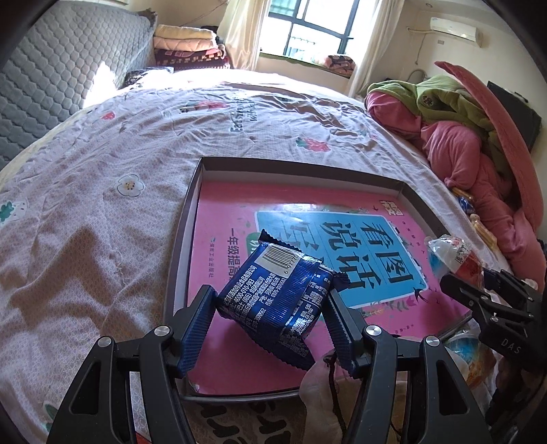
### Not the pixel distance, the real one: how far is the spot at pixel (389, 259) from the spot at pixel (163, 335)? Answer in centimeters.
~20.7 centimeters

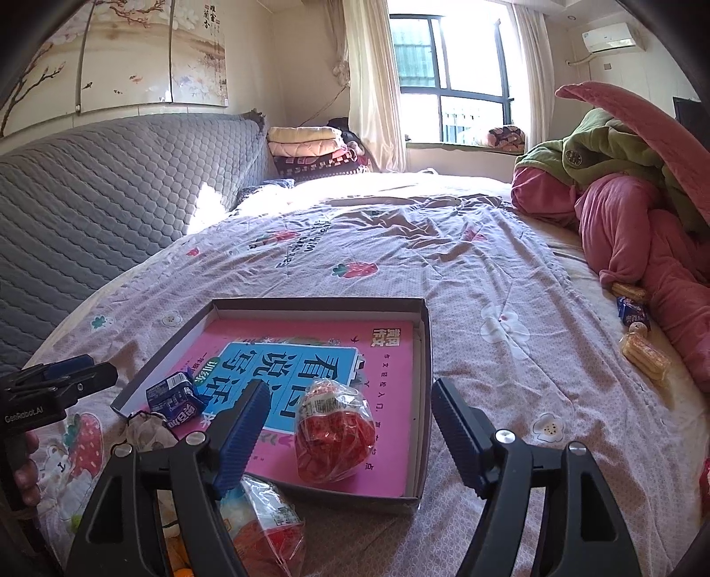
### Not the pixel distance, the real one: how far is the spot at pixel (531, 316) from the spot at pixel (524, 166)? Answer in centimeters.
~74.0 centimeters

